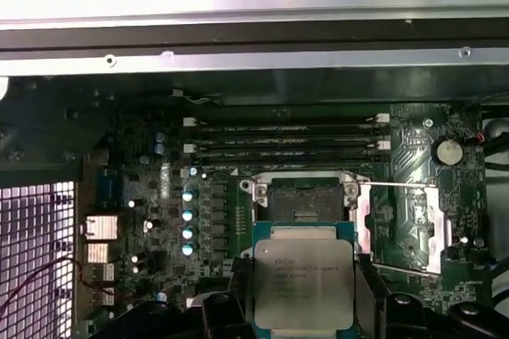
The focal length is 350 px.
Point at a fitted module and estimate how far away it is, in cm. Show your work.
Position in the image: (299, 189)
Edge pixels: (119, 222), (487, 222)
Size in pixels = 487 − 119 = 368 px
Actual size ≈ 28.3 cm
Distance from the camera = focal length × actual size / size in pixels = 350 × 28.3 / 368 = 26.9 cm
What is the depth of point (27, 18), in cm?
31.4
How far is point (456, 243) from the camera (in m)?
0.263
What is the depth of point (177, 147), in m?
0.284
